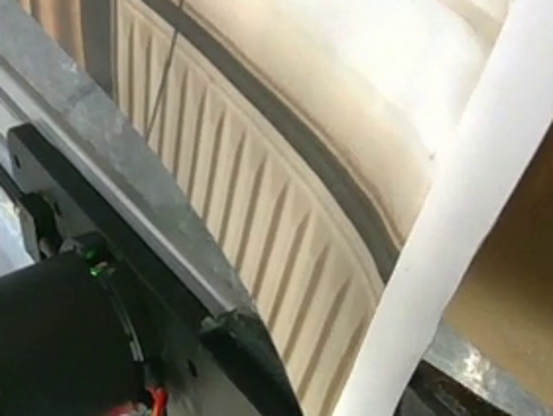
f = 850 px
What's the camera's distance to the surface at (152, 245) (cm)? 28.2
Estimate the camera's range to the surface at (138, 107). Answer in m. 0.242
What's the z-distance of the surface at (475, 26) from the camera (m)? 0.134
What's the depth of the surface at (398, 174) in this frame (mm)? 155
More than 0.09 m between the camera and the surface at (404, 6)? Yes.
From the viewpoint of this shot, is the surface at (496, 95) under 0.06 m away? No.
